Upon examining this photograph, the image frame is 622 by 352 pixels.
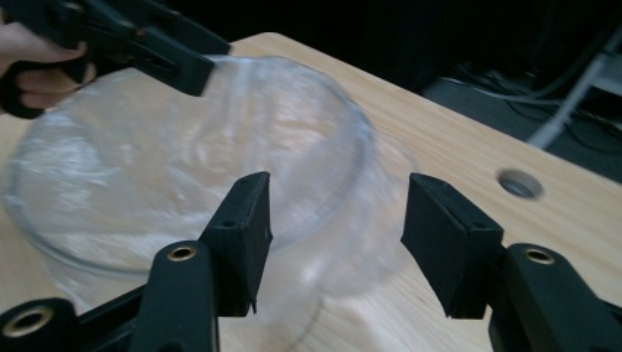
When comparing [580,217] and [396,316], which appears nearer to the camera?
[396,316]

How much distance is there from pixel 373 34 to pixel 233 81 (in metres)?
1.44

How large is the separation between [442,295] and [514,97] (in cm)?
206.0

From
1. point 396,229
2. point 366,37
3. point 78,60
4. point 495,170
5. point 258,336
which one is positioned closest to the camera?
point 78,60

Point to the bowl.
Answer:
(182,160)

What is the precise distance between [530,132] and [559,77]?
36.3 cm

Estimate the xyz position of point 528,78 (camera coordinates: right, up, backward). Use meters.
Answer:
(1.227, 0.552, -1.767)

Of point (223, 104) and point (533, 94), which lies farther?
point (533, 94)

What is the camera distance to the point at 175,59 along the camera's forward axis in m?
0.17

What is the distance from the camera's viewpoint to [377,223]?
1.051 feet

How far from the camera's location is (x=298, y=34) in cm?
155.4

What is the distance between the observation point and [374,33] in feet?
4.81

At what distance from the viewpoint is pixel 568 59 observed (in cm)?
156.4

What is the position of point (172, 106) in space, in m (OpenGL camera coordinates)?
(-0.090, 0.046, -0.208)

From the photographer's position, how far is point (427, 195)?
86 millimetres

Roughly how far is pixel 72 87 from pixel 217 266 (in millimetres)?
200

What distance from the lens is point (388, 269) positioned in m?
0.28

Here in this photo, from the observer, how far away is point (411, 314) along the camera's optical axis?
0.26 meters
